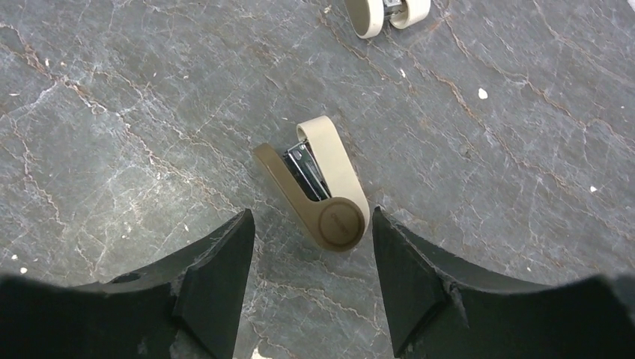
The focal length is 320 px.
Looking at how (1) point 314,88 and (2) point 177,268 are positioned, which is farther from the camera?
(1) point 314,88

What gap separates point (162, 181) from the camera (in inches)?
6.48

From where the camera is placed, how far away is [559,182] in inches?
8.18

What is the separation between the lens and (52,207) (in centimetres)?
15.4

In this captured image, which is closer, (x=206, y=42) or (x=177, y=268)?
(x=177, y=268)

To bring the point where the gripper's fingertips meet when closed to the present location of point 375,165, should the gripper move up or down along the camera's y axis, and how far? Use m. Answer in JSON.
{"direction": "up", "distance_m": 0.025}

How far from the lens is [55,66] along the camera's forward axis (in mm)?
162

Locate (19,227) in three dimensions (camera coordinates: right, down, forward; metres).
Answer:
(-0.139, 0.022, 0.151)

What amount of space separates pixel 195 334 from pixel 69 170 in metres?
0.13

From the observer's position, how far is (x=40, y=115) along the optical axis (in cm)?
15.8

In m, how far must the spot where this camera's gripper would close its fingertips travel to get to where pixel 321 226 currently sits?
0.006

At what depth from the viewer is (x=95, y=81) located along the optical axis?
6.48 inches

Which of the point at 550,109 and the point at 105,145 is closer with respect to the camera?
the point at 105,145

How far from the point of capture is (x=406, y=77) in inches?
7.76

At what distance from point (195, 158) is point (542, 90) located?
225mm

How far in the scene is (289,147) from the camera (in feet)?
0.58

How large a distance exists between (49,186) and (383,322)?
0.18 m

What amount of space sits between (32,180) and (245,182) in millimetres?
100

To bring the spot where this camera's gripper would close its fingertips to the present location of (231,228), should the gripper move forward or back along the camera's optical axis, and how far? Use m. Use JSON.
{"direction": "back", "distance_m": 0.032}

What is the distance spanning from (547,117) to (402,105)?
103 mm

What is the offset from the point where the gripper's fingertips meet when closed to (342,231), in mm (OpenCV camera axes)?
(14, 7, 2)

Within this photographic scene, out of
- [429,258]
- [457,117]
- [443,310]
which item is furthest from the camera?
[457,117]

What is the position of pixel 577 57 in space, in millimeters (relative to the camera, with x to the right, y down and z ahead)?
(182, -86, 223)

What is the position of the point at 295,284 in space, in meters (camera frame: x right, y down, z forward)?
(-0.011, 0.055, 0.170)

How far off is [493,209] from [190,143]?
0.18m

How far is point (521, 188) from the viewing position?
0.20 metres

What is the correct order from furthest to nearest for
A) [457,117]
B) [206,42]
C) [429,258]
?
[457,117]
[206,42]
[429,258]
